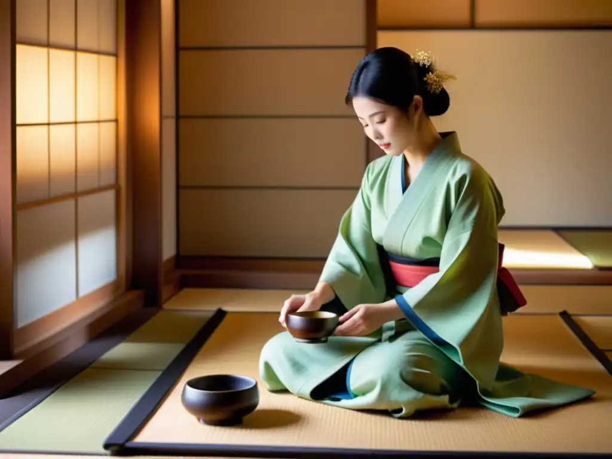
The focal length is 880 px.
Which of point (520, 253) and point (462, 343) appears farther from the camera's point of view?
point (520, 253)

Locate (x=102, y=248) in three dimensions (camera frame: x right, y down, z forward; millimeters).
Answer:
(-1025, 95, 4453)

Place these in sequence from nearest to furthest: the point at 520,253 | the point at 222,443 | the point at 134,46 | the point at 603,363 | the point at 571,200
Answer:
the point at 222,443, the point at 603,363, the point at 134,46, the point at 520,253, the point at 571,200

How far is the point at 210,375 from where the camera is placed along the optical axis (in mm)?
2715

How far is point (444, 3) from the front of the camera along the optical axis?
23.4 ft

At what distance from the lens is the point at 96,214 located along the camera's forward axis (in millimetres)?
4348

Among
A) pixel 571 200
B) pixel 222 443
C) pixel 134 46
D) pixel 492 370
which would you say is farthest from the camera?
pixel 571 200

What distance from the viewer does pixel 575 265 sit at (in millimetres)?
5426

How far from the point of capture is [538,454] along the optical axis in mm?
2365

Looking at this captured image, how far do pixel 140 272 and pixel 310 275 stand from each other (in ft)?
3.29

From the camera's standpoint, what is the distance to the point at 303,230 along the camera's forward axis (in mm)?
5504

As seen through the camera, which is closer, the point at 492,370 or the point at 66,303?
the point at 492,370

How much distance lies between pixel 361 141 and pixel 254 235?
0.89 meters

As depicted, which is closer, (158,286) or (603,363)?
(603,363)

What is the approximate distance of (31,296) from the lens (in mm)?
3516

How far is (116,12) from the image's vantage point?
15.2ft

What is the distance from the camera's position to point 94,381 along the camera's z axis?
318 cm

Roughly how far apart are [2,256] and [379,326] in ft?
4.55

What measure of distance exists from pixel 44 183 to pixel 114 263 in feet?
3.49

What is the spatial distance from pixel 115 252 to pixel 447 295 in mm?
2330

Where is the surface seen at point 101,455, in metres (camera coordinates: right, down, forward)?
(-0.55, 0.61, 2.39)

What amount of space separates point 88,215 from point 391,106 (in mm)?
1966

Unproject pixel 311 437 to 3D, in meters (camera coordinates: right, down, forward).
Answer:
(0.02, 0.59, 2.52)
